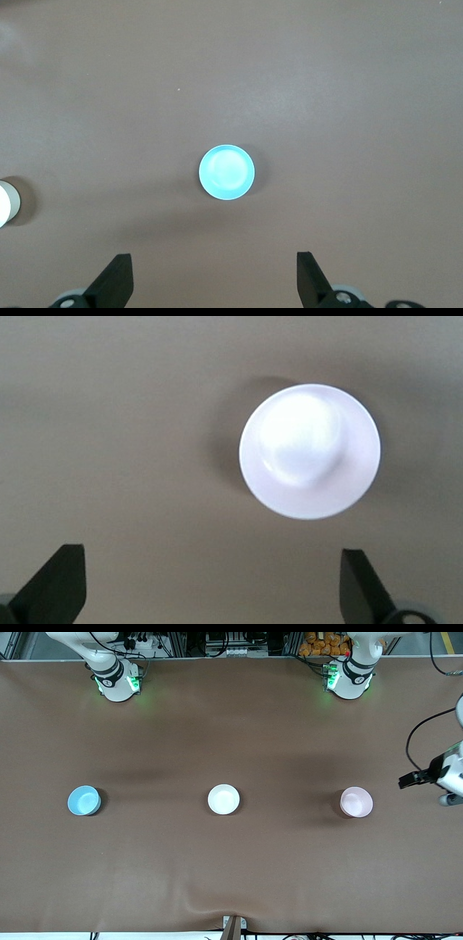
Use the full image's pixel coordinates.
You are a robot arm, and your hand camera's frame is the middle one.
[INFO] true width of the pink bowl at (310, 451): 12.2 cm
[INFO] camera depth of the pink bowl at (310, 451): 40.8 cm
